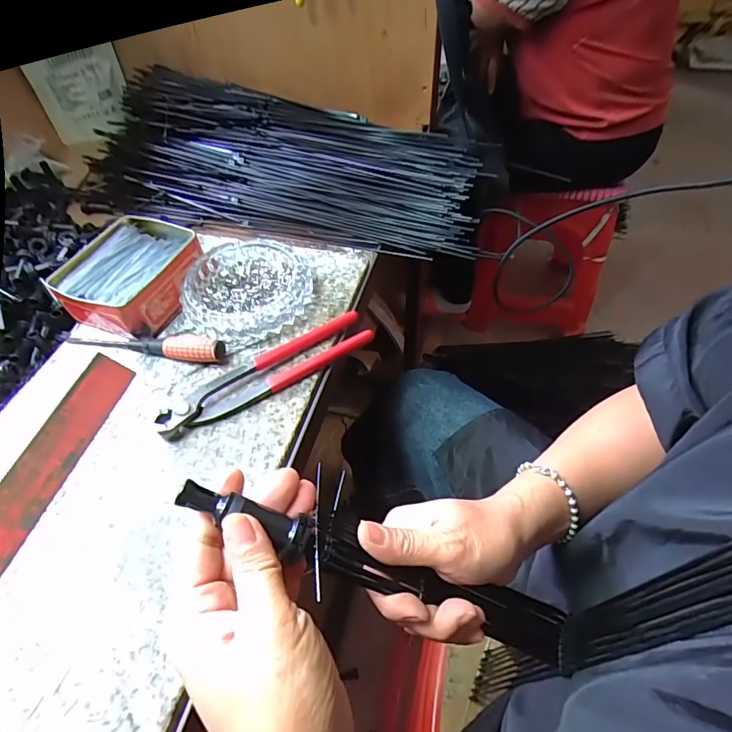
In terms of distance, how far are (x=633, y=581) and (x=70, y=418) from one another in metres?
0.422

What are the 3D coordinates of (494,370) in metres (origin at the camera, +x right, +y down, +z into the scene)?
(0.386, 0.014, 1.325)

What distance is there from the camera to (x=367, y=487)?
862 millimetres

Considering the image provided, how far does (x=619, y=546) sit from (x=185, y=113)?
781mm

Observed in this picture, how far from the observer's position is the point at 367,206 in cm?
54.5

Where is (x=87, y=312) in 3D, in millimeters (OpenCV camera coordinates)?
(-271, -52, 428)

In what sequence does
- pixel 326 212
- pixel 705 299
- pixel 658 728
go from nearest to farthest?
1. pixel 658 728
2. pixel 705 299
3. pixel 326 212

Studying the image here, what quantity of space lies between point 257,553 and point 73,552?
195 millimetres

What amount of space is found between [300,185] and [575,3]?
0.797 metres

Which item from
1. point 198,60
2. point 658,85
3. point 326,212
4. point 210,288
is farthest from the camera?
point 658,85

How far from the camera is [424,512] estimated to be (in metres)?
0.271

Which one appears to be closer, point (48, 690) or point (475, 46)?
point (48, 690)

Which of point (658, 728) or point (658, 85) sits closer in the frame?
point (658, 728)

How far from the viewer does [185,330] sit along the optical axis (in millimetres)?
438

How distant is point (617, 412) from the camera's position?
0.335 meters

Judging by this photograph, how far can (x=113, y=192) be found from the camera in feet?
2.097

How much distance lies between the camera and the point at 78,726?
249mm

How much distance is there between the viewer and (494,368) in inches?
52.58

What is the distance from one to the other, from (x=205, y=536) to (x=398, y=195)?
1.516 feet

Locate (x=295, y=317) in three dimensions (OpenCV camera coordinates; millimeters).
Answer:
(-70, -48, 435)

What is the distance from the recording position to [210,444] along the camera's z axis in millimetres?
356

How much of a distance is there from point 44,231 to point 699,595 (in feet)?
2.179

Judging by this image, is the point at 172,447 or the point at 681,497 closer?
the point at 681,497
